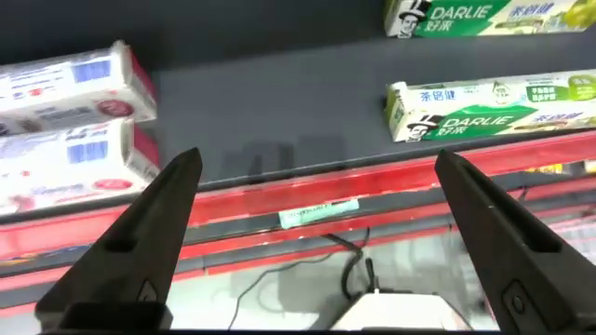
<question>Camera-wise, the pink-ended toothpaste boxes at (x=69, y=88) or the spot at pixel (x=381, y=53), which is closer?</question>
<answer>It's the pink-ended toothpaste boxes at (x=69, y=88).</answer>
<question>Camera-wise, the spot at pixel (x=330, y=278) or the shelf at (x=278, y=111), which is closer?</question>
<answer>It's the shelf at (x=278, y=111).</answer>
<question>Camera-wise, the spot at pixel (x=300, y=111) or the spot at pixel (x=560, y=180), which is closer?</question>
<answer>It's the spot at pixel (x=300, y=111).</answer>
<question>Camera-wise, the spot at pixel (x=5, y=70) or the spot at pixel (x=277, y=32), which is closer?</question>
<answer>It's the spot at pixel (x=5, y=70).</answer>
